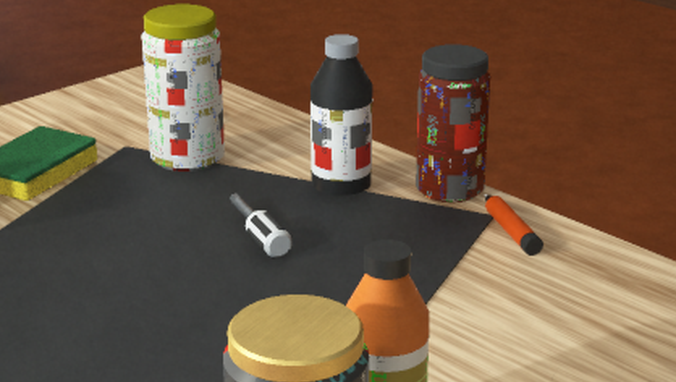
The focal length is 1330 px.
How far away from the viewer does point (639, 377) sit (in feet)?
3.215

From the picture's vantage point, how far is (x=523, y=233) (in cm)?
115.8

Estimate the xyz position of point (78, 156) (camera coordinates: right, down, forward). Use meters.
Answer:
(-0.254, -0.034, 1.310)

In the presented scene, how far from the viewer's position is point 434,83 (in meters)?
1.205

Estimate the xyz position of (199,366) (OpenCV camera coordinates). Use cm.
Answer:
(-10.3, 13.1, 99.1)

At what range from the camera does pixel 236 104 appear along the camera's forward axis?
1.481 m

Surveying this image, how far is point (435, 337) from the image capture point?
1033 millimetres

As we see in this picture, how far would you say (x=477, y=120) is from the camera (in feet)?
3.998

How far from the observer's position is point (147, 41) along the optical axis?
126.5cm

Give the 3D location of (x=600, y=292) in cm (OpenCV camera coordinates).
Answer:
(21.7, 8.3, 109.7)

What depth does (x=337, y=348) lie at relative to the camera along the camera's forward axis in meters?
0.748

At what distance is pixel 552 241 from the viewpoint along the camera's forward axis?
1.179 meters

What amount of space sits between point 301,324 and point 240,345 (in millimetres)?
41
